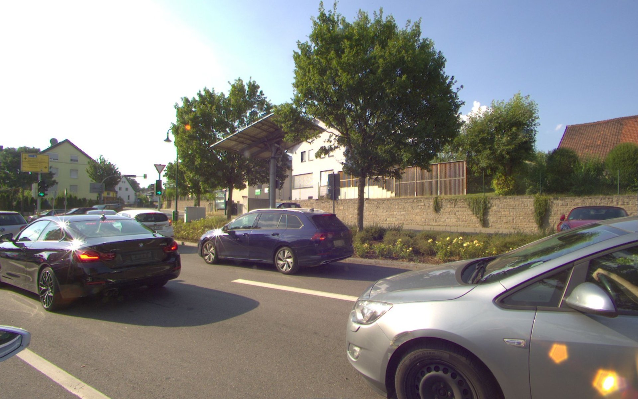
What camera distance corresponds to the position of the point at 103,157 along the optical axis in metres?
54.7

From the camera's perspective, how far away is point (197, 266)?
856cm

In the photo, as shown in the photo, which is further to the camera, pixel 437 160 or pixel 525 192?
pixel 525 192

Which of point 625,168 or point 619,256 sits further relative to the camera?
point 625,168

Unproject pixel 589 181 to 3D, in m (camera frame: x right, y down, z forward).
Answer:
(14.95, -1.31, 18.05)

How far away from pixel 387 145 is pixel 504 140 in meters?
11.5

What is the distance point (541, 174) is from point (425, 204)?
23.9 ft

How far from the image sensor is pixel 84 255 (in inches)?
187

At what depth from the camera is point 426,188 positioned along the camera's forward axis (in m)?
26.6

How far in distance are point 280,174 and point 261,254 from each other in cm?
1150

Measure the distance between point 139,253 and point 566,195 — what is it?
22281mm

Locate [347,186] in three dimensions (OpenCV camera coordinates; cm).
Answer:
(293, -191, 3425)

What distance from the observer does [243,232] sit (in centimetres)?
825

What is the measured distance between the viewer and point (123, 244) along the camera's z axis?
5.02 metres

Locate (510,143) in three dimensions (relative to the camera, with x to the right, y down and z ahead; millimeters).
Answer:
(11873, -3695, 20239)

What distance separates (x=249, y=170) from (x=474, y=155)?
15.0m

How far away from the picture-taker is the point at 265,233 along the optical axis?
25.3 feet

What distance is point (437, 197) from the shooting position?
77.8ft

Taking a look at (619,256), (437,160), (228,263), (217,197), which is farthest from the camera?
(217,197)

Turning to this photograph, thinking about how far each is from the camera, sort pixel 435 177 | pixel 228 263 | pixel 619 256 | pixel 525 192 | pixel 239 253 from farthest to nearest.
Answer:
1. pixel 435 177
2. pixel 525 192
3. pixel 228 263
4. pixel 239 253
5. pixel 619 256

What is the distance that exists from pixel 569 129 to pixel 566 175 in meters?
24.2

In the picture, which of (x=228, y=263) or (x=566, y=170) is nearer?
(x=228, y=263)

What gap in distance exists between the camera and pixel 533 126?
68.7 ft
